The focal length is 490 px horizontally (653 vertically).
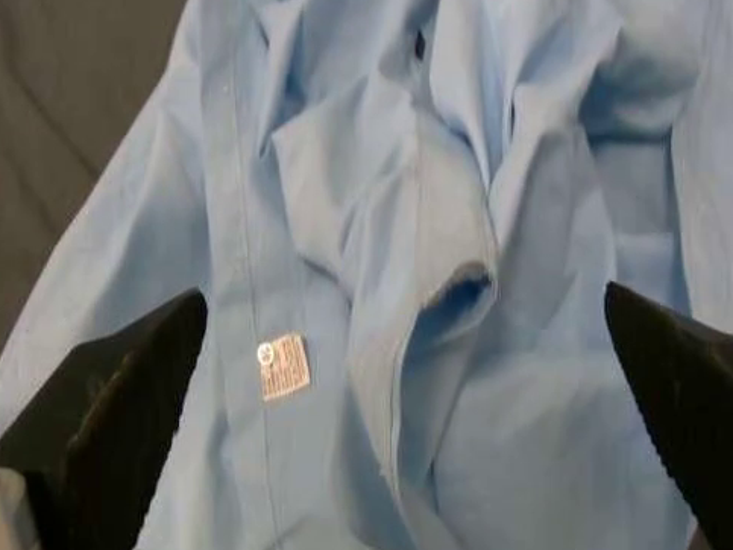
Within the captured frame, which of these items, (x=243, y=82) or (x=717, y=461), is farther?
(x=243, y=82)

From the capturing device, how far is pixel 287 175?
28.3 centimetres

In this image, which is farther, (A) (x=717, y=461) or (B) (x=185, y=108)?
(B) (x=185, y=108)

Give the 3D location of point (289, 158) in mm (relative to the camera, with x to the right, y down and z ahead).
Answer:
(-44, -49, 284)

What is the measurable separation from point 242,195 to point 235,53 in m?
0.069

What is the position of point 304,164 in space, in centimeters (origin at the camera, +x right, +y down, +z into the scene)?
(-3.5, -4.6, 28.0)

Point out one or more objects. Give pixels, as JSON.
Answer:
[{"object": "shirt", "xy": [384, 245]}]

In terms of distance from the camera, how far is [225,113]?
11.95 inches

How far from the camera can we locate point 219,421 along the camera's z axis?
0.292 m

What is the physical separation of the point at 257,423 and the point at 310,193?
10.3 centimetres

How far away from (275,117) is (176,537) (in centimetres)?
19.6

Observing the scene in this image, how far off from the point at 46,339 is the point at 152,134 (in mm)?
112

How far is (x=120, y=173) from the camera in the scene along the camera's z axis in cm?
31.0

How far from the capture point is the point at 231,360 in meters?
0.285

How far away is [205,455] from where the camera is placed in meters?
0.287

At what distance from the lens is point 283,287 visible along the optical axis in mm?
292

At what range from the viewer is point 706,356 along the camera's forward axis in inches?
3.52
